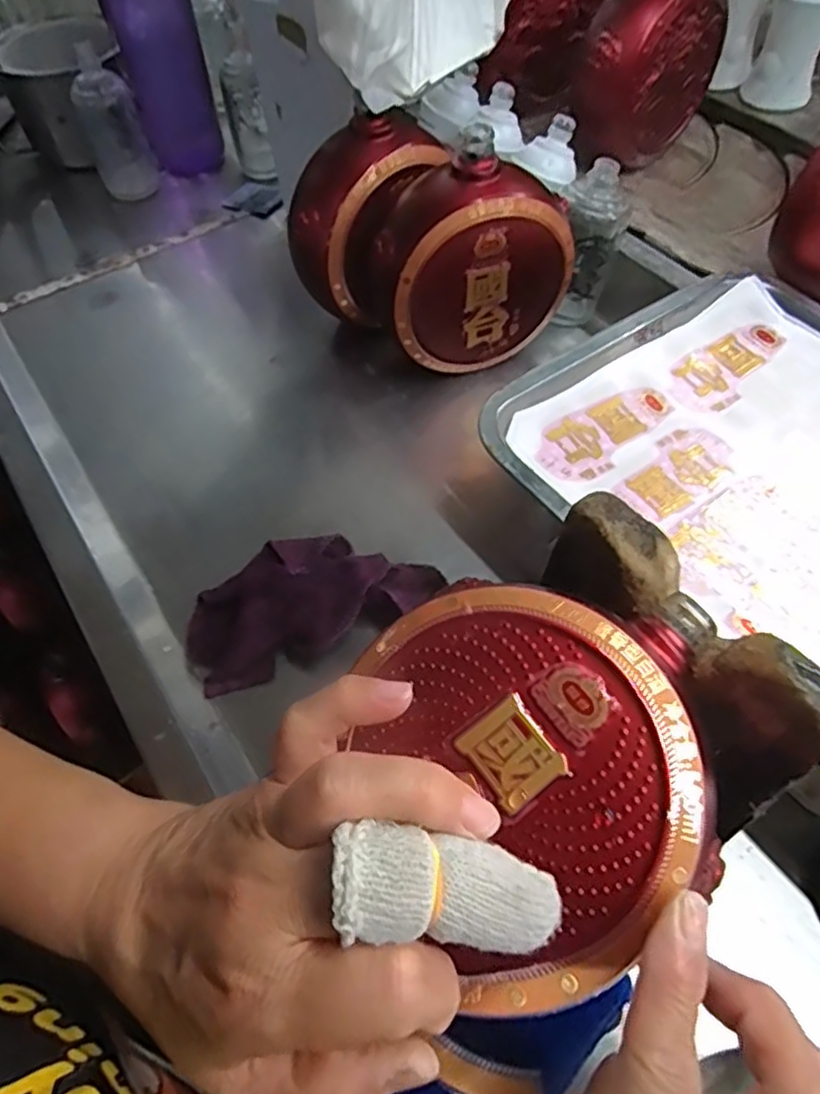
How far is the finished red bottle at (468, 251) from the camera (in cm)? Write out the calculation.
Opposite edges: (395, 339), (547, 189)
Real size: about 14.7 cm
Size in the image = sqrt((547 - 395)^2 + (339 - 189)^2) = 214 px
Focal length: about 670 px
Distance = focal length * real size / size in the image = 670 * 14.7 / 214 = 46.0 cm
